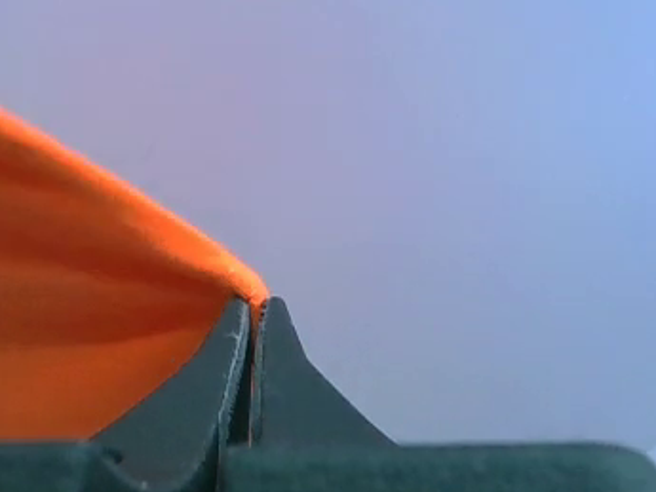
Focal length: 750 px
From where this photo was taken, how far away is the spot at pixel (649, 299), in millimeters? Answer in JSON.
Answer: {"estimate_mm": 646}
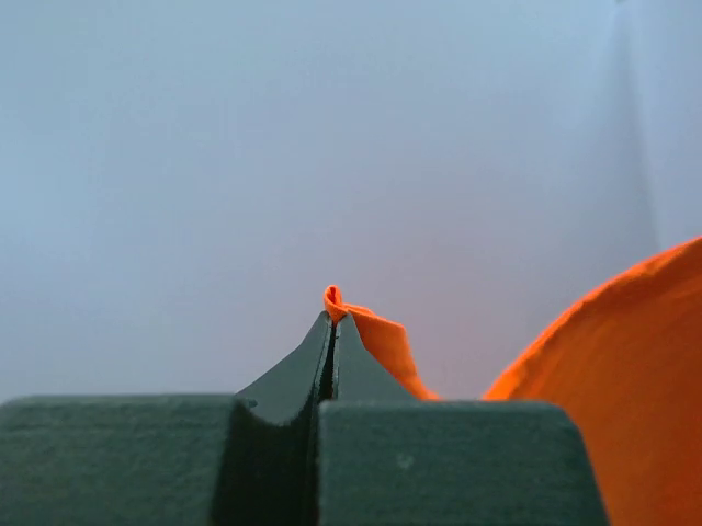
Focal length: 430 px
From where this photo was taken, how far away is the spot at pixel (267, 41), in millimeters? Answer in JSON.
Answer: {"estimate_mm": 656}
